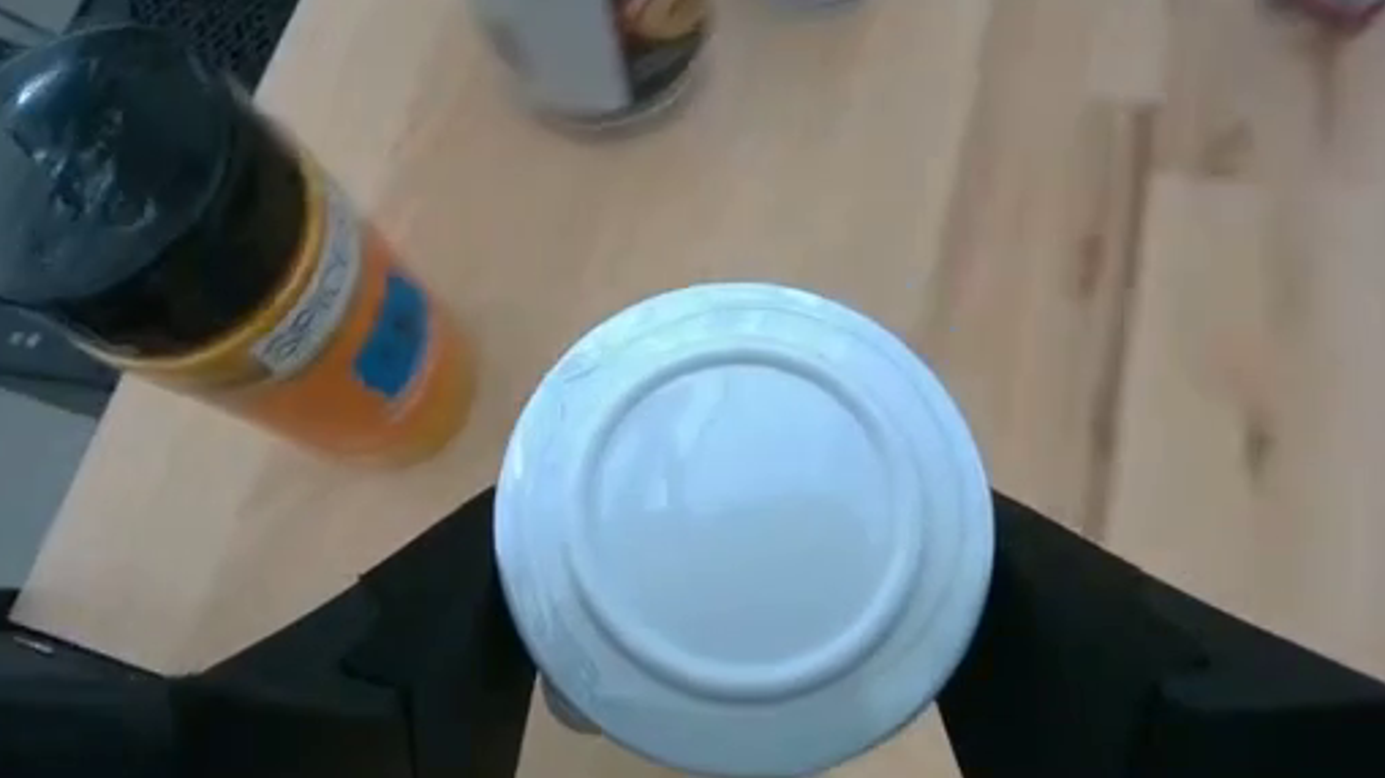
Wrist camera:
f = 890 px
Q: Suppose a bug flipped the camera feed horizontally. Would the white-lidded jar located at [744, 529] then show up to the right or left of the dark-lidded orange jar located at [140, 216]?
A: left
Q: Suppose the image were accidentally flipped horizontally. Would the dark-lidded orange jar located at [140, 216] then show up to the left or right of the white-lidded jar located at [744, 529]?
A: right
